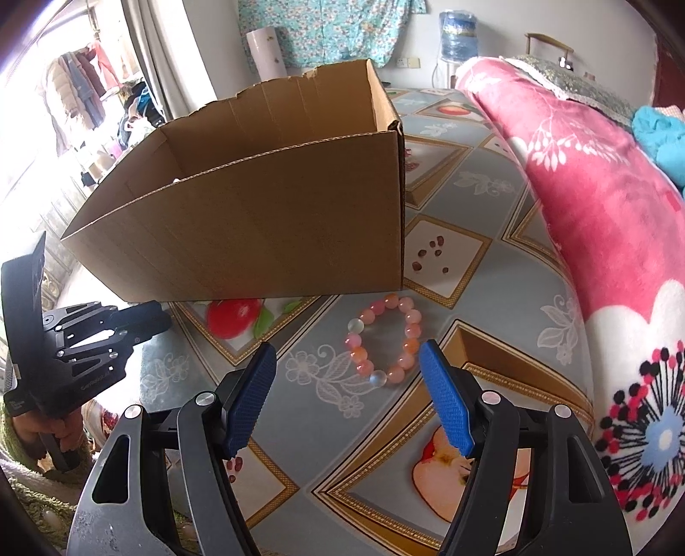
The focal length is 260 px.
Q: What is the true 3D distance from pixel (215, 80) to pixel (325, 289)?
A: Estimated: 185.6 cm.
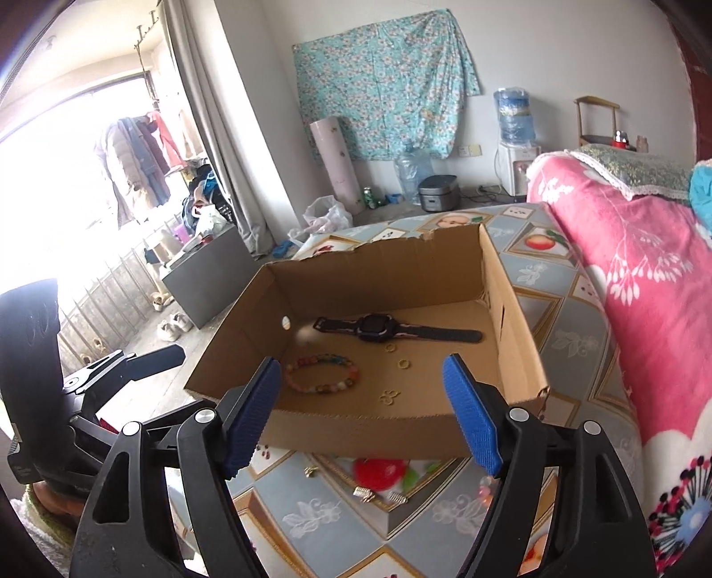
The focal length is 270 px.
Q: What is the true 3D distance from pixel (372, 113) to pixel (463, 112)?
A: Estimated: 66.0 cm.
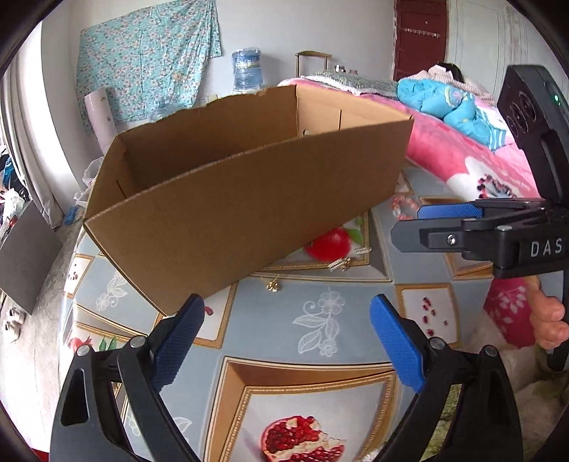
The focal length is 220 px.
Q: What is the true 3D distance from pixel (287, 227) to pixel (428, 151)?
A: Estimated: 37.3 cm.
